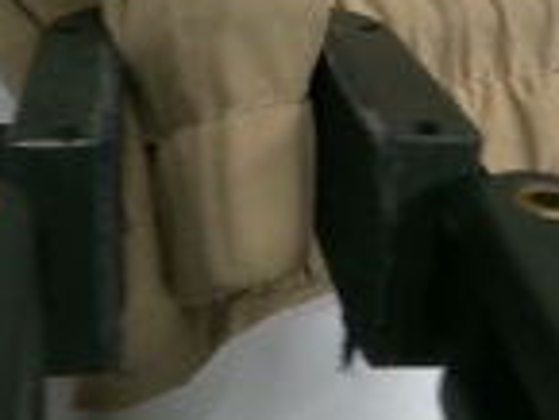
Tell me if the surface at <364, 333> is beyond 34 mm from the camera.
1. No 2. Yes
2
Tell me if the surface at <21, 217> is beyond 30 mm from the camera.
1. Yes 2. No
1
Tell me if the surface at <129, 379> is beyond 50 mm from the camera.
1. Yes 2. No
1
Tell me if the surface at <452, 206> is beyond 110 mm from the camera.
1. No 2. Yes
1
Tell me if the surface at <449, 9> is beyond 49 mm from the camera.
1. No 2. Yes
2
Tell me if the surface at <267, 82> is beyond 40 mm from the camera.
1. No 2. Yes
2
